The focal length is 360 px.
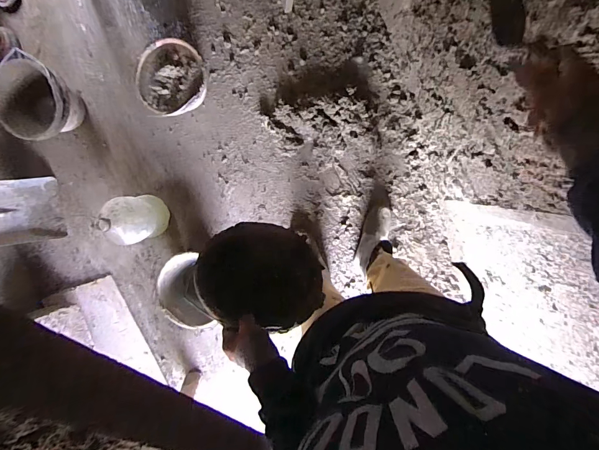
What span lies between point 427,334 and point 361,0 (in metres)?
1.27

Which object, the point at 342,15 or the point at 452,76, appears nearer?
the point at 452,76

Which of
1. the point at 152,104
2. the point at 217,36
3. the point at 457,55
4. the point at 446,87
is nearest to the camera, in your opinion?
the point at 457,55

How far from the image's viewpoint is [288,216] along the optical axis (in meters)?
1.38

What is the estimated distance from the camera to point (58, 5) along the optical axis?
50.62 inches

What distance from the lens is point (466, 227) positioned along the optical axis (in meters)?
1.17

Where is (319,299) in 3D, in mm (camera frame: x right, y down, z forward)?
(39, 149, 710)

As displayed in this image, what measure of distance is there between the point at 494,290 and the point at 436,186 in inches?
15.84

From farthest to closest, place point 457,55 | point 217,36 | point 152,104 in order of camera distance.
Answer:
point 217,36
point 152,104
point 457,55

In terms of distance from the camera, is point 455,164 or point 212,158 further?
point 212,158

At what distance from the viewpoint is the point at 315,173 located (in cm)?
134.3

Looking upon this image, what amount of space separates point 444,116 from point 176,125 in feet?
3.08

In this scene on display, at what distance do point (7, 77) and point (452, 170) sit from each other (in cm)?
146.5

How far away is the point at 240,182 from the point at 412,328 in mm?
1054

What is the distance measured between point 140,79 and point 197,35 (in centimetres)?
28.2

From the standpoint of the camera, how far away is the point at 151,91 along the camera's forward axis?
3.857ft

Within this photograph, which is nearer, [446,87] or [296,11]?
[446,87]

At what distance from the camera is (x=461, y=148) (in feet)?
3.31

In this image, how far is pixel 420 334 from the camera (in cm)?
39.6

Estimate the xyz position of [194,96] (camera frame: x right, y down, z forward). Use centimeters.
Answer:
(-35.5, -43.4, 119.8)

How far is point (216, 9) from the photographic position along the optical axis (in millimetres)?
1289

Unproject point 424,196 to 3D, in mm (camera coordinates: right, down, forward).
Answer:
(473, -107, 1350)

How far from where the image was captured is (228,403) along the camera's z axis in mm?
1393
